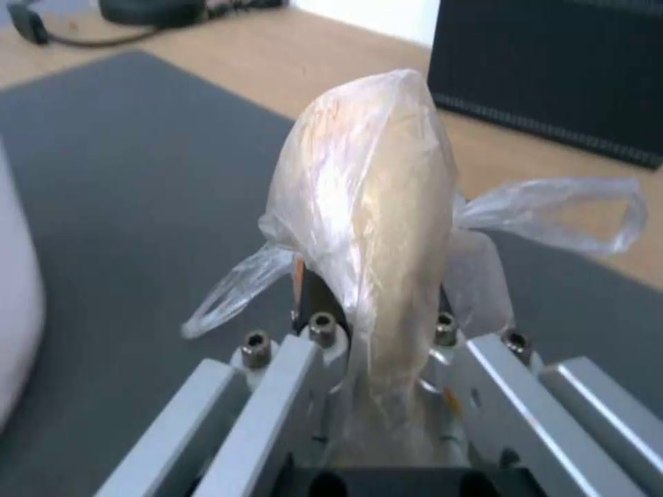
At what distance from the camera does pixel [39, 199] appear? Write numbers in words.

eight inches

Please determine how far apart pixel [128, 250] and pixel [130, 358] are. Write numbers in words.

two inches

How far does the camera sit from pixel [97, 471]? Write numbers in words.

five inches

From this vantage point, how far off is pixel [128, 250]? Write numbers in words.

seven inches

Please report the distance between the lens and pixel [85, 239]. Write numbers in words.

seven inches

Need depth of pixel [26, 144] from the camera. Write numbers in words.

nine inches

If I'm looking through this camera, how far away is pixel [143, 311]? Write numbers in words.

six inches

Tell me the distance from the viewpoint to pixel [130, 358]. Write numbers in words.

six inches

